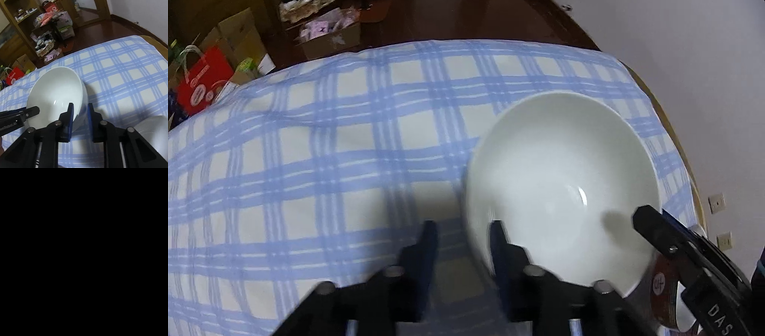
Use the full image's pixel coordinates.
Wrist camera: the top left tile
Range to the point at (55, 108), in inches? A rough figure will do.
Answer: 7 in.
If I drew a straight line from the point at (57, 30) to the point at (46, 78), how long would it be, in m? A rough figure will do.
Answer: 1.06 m.
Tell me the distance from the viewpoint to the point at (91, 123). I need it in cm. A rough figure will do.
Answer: 8 cm.
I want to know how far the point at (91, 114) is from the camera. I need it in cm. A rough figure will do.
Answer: 10 cm.
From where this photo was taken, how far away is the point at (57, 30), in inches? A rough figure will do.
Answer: 38 in.
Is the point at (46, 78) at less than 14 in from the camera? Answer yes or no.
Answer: Yes.
